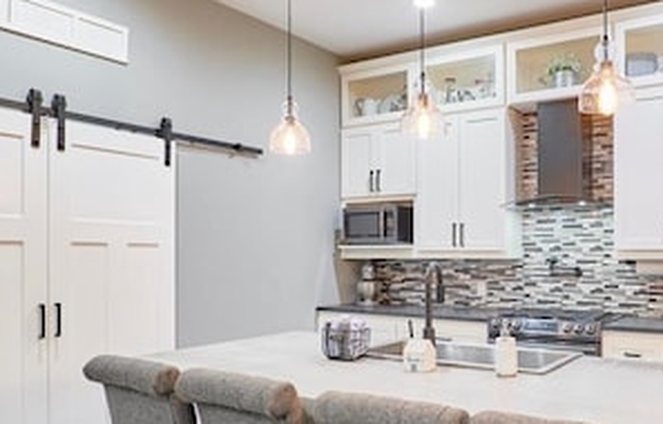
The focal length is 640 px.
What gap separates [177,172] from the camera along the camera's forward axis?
13.5ft

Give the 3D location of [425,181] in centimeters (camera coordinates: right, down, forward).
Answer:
(72, -22, 479)

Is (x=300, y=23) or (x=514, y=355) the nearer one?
(x=514, y=355)

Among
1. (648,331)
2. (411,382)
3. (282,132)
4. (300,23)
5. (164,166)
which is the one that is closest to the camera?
(411,382)

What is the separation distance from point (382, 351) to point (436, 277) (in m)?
0.40

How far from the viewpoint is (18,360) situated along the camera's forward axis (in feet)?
10.9

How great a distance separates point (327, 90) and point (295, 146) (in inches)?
101

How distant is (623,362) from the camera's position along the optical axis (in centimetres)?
225

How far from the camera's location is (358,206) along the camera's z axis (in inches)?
206

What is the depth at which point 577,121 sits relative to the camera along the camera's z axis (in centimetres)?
411

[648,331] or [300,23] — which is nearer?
[648,331]

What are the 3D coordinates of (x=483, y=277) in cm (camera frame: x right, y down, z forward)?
(119, 51, 483)

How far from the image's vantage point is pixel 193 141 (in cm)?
417

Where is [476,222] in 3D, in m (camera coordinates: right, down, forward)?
(1.06, 0.08, 4.52)

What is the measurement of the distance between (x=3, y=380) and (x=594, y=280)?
354 centimetres

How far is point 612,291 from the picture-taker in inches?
164

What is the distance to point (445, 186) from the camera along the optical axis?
4.69 meters

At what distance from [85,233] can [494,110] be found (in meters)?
2.70

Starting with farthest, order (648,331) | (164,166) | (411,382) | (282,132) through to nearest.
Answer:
(164,166)
(648,331)
(282,132)
(411,382)

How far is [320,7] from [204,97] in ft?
3.23

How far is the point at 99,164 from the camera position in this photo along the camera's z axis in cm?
371

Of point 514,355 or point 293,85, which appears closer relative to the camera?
point 514,355

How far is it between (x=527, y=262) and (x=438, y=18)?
1854mm
